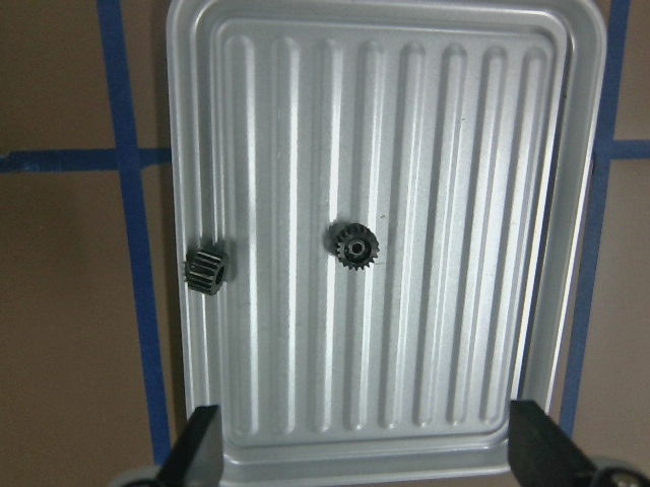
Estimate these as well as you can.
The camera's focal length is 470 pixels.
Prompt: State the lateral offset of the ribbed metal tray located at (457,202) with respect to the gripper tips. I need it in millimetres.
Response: right 55 millimetres

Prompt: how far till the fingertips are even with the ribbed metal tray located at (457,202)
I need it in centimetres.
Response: 9.2 centimetres

